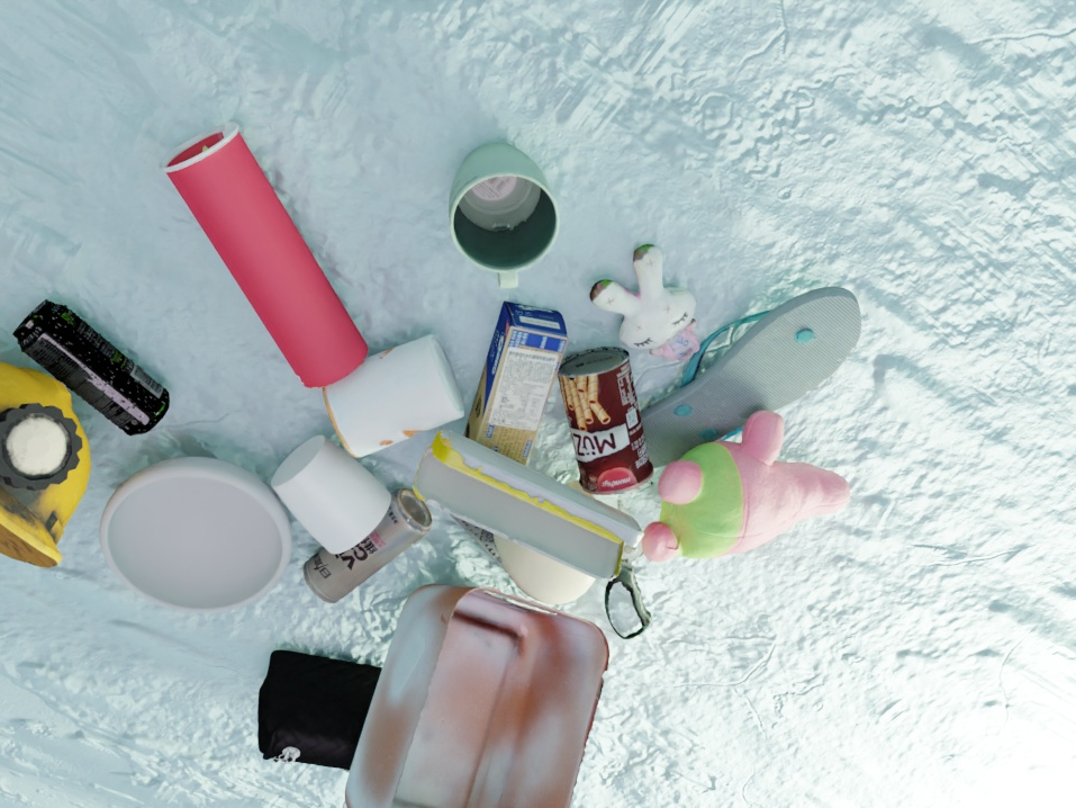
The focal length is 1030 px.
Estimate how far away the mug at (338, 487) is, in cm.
99.1
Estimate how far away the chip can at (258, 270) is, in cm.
85.8
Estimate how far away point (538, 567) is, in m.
0.965
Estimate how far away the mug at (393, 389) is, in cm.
92.8
